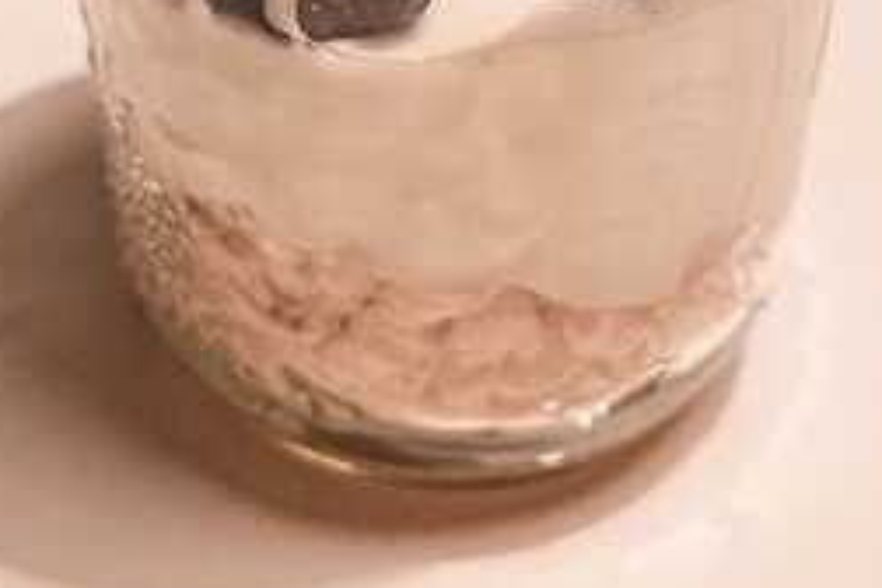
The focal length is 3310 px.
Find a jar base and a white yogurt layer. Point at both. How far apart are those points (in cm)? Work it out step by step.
Jar base: at (460, 442), depth ≈ 27.7 cm
White yogurt layer: at (484, 120), depth ≈ 26.0 cm
Difference in the image plane ≈ 2.9 cm
Depth difference = 27.7 − 26.0 = 1.7 cm
Straight-line distance = √(difference in the image plane² + depth difference²) = √(2.9² + 1.7²) = 3.4 cm
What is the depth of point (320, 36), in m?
0.259
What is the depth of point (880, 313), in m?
0.301
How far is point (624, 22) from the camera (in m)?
0.259
